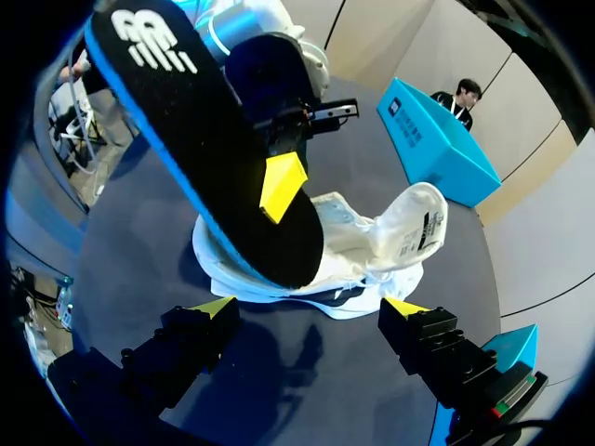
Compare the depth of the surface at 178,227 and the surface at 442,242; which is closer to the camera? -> the surface at 442,242
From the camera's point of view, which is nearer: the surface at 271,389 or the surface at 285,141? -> the surface at 285,141
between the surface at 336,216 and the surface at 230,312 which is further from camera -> the surface at 336,216
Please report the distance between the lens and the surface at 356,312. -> approximately 22.3 centimeters
